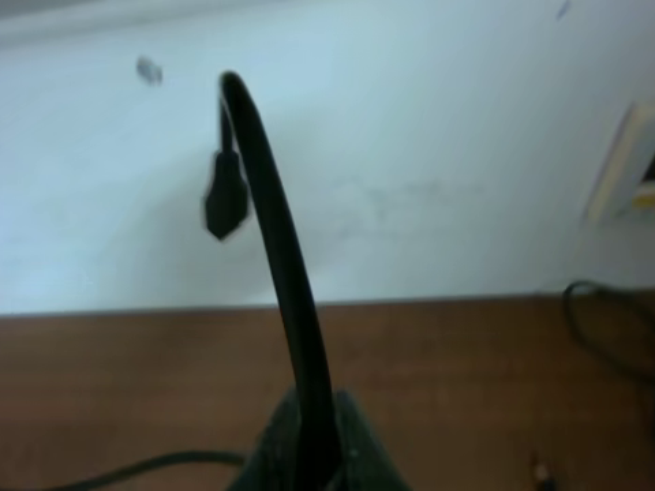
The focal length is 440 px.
Out of the surface at (389, 147) and the surface at (98, 310), which one is the farther away? the surface at (98, 310)
Estimate how far the surface at (128, 216) lies from the surface at (505, 152) in the physical scene. Answer in inches. 14.1 inches
Work out how far the surface at (628, 247) is from the surface at (389, 147). Answer in inches. 11.2 inches
